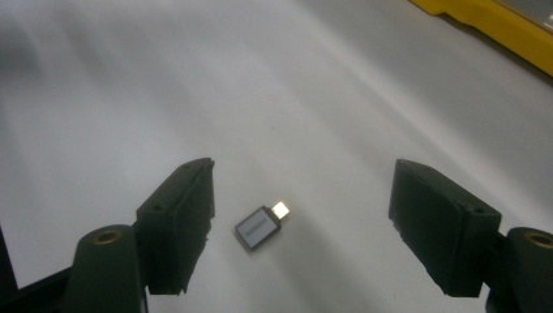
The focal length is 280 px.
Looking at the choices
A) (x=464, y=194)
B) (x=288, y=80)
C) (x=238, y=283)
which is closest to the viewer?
(x=464, y=194)

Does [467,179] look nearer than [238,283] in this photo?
No

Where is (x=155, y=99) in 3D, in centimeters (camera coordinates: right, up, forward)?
(-7.6, 3.6, 17.8)

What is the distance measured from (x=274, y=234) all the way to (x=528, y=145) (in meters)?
0.17

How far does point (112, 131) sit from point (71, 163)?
28 mm

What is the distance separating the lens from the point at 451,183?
3.16 inches

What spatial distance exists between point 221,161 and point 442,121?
14.1cm

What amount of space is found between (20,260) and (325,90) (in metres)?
0.19

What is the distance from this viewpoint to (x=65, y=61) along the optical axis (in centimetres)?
19.0

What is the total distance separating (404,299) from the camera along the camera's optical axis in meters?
0.13

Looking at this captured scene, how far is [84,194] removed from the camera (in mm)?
147

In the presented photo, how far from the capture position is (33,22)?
0.677ft

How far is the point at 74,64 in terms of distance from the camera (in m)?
0.19

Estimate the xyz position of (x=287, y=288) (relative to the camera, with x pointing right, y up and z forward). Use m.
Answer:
(0.005, -0.062, 0.131)

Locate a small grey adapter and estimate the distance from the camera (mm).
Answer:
(261, 226), 139 mm

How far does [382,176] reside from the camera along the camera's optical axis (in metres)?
0.16

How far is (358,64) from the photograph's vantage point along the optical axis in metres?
0.20

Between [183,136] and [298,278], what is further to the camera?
[183,136]
